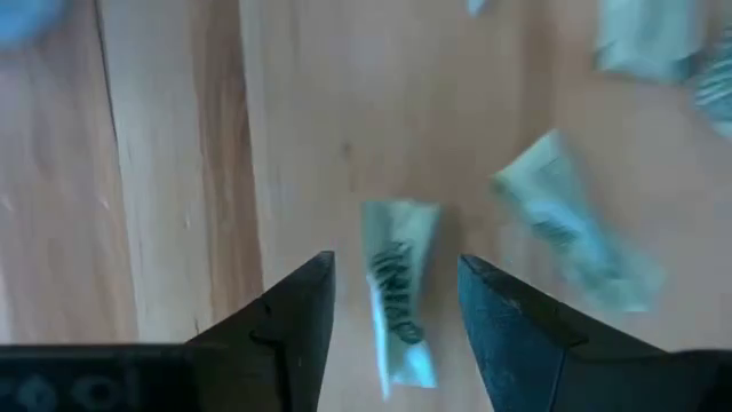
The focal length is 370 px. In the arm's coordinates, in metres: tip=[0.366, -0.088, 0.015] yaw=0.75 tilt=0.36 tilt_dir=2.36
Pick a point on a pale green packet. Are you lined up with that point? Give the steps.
Pale green packet: pixel (606, 268)
Spot straight below the gripper: (401, 269)
Offset right in the image ≈ 0.068 m
Offset up in the image ≈ 0.000 m
Image right, in the arm's axes = (cos(yaw), sin(yaw)) = (cos(0.75), sin(0.75)) = (0.732, 0.682)
Image up, in the arm's axes = (-sin(yaw), cos(yaw)) = (-0.682, 0.732)
Move = offset right * image right + offset up * image up = 0.068 * (0.732, 0.682) + 0.000 * (-0.682, 0.732) = (0.050, 0.046) m
Goal = tip + move = (0.366, -0.088) + (0.050, 0.046) = (0.416, -0.042) m
Distance to move = sqrt(0.050^2 + 0.046^2) = 0.068 m
Lined up (within 0.02 m)? 0.068 >= 0.02, so no
